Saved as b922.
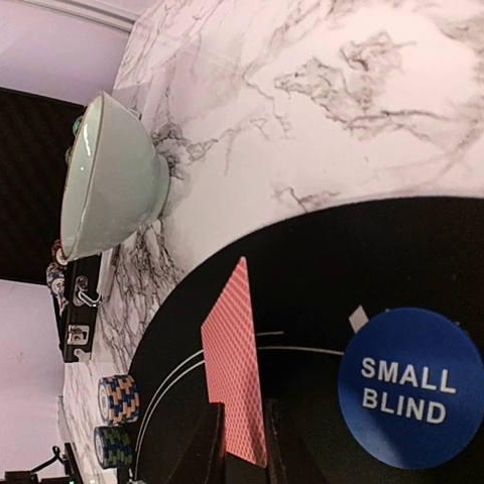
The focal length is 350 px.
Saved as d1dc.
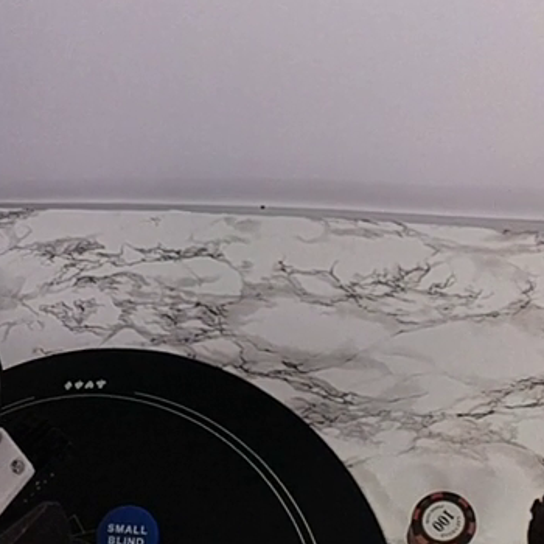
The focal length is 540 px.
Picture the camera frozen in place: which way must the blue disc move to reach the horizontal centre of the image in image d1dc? right
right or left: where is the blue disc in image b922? right
